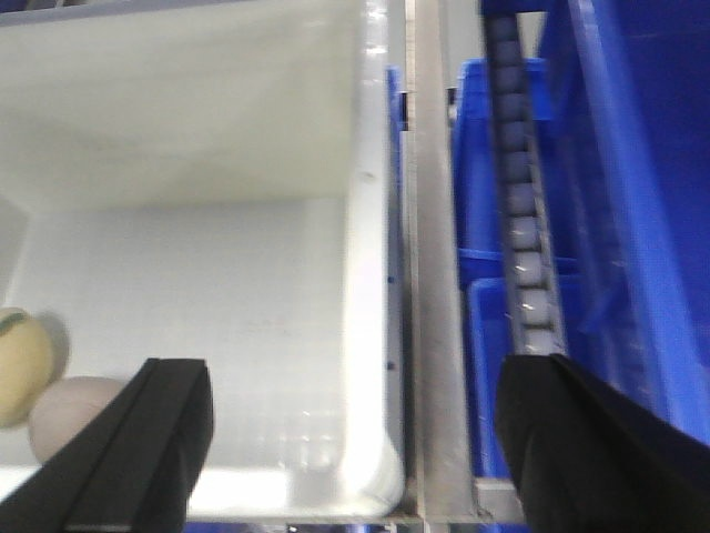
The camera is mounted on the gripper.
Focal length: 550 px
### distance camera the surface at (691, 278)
39.0 centimetres

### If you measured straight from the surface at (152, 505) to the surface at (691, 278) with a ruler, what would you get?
41.2 centimetres

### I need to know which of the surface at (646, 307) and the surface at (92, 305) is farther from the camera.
the surface at (92, 305)

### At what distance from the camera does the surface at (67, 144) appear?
44.1 centimetres

